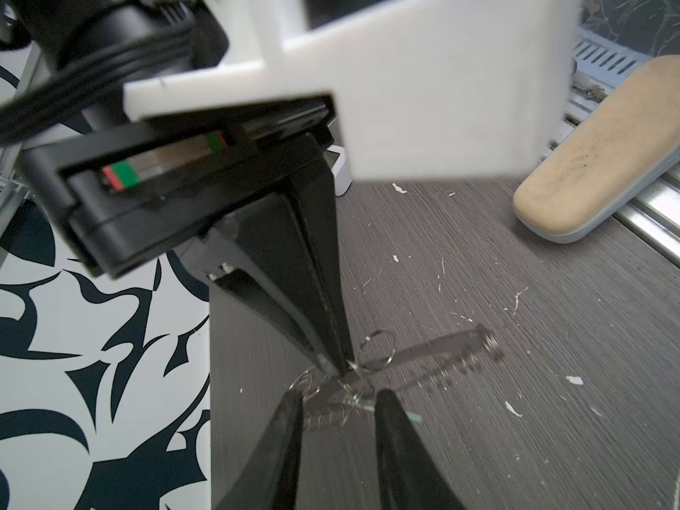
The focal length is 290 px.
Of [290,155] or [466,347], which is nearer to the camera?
[290,155]

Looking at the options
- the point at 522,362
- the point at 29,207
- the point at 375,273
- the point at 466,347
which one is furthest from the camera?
the point at 29,207

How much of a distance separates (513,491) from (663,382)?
0.149m

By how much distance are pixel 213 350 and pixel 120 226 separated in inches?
27.11

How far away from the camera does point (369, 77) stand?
0.036 m

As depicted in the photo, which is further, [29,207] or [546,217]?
[29,207]

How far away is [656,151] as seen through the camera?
241 millimetres

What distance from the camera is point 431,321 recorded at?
363 mm

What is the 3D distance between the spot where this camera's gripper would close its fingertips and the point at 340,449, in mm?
351

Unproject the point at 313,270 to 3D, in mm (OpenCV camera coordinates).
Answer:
(-9, 5, 102)

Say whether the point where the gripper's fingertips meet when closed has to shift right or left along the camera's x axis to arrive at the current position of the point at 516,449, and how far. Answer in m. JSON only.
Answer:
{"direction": "right", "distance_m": 0.167}

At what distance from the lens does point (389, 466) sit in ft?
0.247

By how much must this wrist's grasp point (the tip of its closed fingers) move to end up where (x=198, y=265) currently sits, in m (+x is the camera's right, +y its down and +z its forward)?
(-0.053, -0.043, 0.014)

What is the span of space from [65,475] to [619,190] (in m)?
0.775

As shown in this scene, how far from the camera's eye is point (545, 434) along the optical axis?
26.7cm

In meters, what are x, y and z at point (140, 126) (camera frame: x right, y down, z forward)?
(-0.049, -0.030, 0.068)

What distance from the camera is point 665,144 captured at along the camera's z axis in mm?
239

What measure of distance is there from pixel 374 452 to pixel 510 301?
234 millimetres

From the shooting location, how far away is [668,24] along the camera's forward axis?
294mm

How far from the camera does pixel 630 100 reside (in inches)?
10.20

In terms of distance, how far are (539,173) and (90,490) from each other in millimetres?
736

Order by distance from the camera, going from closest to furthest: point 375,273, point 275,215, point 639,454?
point 275,215 → point 639,454 → point 375,273

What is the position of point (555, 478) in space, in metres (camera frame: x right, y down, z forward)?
(0.185, 0.180, 0.255)

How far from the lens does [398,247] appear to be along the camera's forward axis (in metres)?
0.426

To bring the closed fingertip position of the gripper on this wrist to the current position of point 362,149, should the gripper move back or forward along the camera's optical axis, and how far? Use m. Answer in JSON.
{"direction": "back", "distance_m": 0.053}

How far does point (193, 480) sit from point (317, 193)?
26.14 inches

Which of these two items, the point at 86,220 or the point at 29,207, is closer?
the point at 86,220
